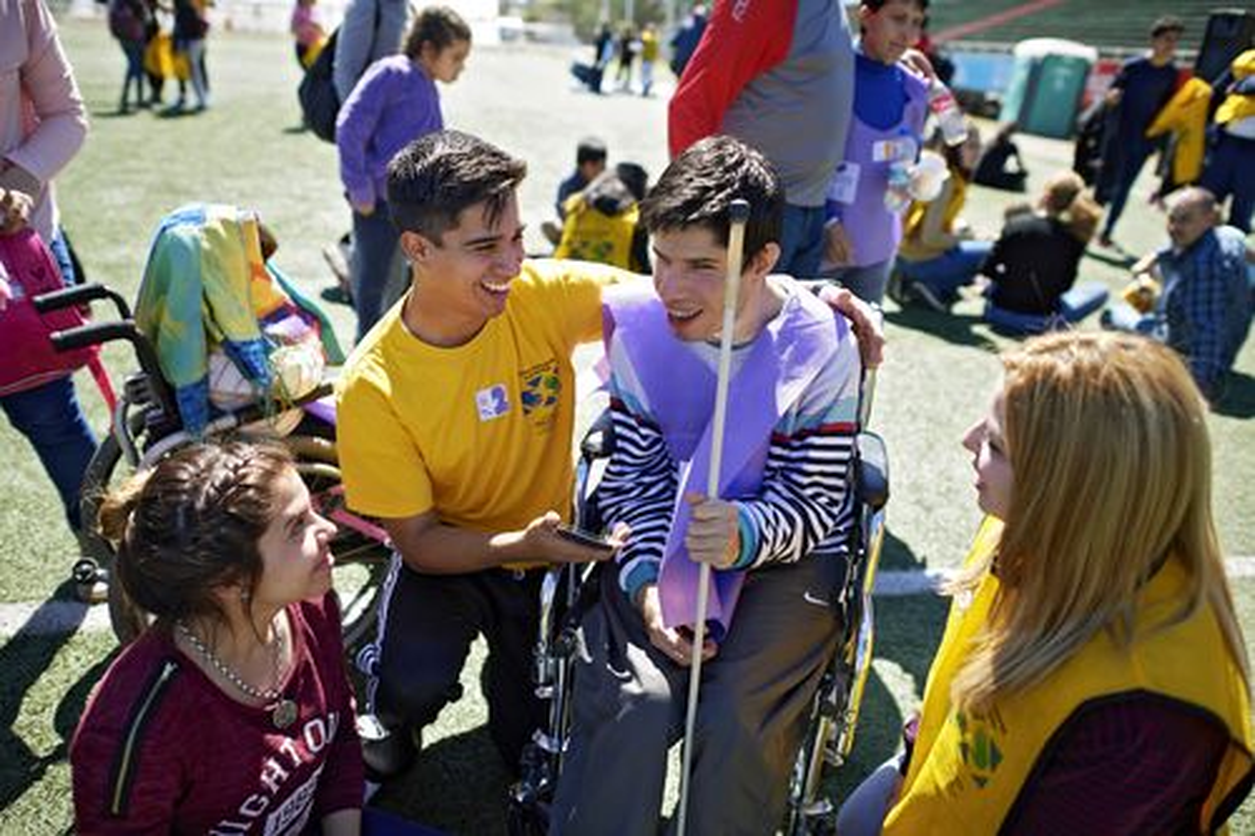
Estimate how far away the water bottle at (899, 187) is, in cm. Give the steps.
Endpoints: (903, 161), (894, 212)
Physical span ≈ 20.3 cm
Span in pixels = √((903 - 894)² + (212 - 161)²) = 52 px
Focal length ≈ 960 px
Distance from the camera = focal length × physical span / span in pixels = 960 × 20.3 / 52 = 374.8 cm
